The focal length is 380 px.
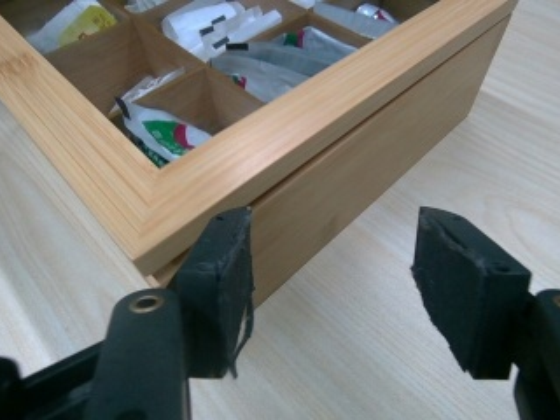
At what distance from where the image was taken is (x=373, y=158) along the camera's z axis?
0.184 metres

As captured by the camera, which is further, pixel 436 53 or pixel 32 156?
pixel 32 156

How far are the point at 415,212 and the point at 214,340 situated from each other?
6.78 inches

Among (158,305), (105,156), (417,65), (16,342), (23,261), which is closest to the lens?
(158,305)

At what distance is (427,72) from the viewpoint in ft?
0.547

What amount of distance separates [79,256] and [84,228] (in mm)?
19

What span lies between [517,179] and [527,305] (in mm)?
196

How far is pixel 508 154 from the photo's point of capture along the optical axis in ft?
0.785

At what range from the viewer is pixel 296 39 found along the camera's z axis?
0.197 metres

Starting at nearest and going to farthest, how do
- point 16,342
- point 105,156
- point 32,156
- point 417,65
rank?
point 105,156 < point 417,65 < point 16,342 < point 32,156

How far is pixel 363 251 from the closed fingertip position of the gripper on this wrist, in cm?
10.0

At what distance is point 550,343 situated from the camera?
5.5 centimetres

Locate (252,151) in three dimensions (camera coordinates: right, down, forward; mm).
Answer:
(-9, -20, 128)

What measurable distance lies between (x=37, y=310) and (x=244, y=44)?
168mm

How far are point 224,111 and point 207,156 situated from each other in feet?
0.243

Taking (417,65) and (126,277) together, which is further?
(126,277)

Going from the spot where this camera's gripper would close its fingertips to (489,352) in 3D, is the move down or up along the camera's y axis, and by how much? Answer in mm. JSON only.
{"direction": "down", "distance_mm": 20}

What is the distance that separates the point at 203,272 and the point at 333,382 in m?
0.124

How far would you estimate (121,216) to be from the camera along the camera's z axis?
0.115m

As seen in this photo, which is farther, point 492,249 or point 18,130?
point 18,130

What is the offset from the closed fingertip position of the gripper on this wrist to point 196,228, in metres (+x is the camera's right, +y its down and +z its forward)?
(-0.040, -0.001, 0.005)

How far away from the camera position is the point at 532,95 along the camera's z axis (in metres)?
0.271

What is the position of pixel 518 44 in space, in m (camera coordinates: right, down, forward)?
(0.201, -0.140, 0.308)

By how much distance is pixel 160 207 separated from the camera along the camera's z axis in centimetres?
11.6

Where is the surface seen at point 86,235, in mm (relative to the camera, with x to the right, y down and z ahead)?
(-111, 15, 224)

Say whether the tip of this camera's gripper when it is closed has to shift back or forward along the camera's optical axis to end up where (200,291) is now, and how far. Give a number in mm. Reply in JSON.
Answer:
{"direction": "back", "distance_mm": 40}

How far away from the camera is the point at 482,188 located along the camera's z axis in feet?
0.739
